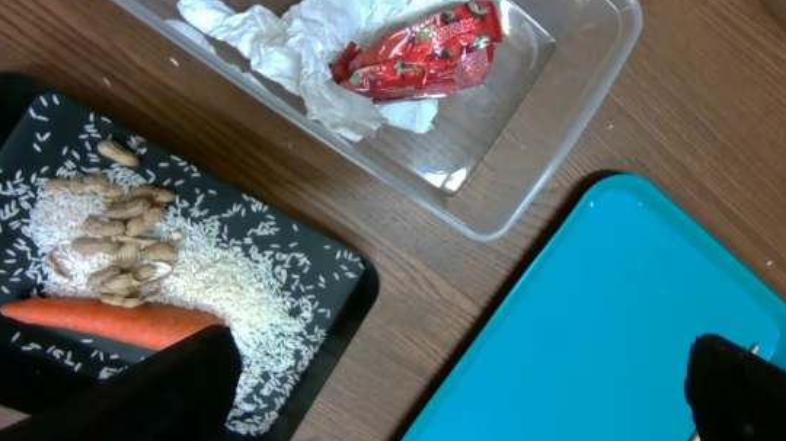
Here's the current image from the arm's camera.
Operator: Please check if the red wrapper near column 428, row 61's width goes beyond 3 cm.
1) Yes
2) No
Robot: 1
